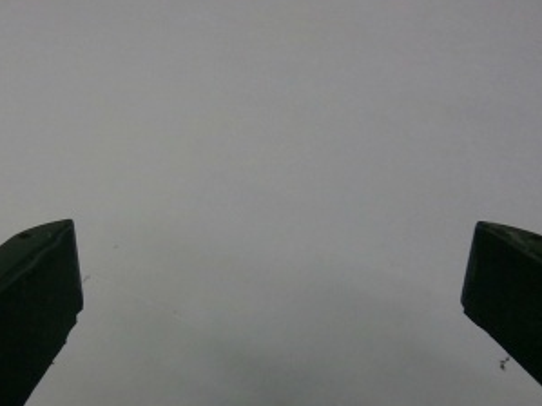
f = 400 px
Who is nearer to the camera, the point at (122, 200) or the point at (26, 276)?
the point at (26, 276)
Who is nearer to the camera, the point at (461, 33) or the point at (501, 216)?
the point at (501, 216)
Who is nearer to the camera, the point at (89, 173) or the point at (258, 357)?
the point at (258, 357)
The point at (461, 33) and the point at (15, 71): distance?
31.0cm
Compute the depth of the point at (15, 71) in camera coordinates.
25.1cm
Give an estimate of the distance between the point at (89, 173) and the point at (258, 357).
12.6cm
